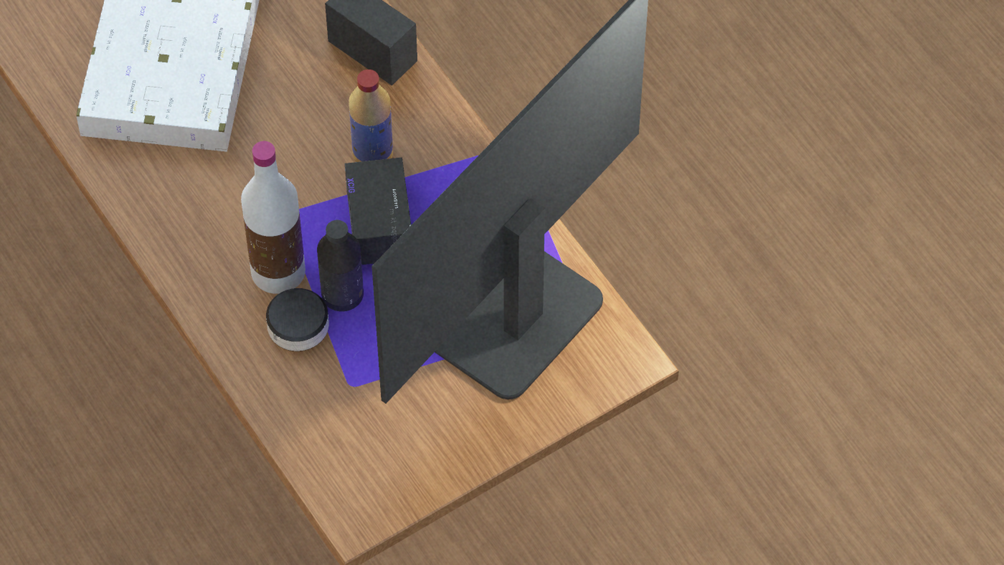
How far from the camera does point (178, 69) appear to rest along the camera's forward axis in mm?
4303

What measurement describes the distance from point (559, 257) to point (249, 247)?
17.21 inches

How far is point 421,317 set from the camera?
3.843 m

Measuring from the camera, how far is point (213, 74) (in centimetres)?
429.9

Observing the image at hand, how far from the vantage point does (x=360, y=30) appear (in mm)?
4298

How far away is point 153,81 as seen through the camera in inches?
169.01

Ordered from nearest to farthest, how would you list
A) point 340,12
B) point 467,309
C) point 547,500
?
point 467,309 → point 340,12 → point 547,500

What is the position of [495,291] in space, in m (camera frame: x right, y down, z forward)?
(-0.009, 0.012, 4.161)

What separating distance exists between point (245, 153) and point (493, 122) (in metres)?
0.951

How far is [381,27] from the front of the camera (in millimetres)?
4292

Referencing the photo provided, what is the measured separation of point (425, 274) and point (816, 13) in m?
1.719

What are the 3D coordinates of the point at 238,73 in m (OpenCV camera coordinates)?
(-0.379, -0.301, 4.317)

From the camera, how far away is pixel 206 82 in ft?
14.082

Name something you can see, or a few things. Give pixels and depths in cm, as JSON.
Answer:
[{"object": "bottle", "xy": [272, 225], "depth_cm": 402.0}, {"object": "can", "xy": [297, 319], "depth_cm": 410.9}]

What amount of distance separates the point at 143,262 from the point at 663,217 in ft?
3.841

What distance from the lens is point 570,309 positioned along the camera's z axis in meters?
4.146

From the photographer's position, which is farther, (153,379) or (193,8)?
(153,379)

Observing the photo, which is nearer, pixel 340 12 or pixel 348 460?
pixel 348 460
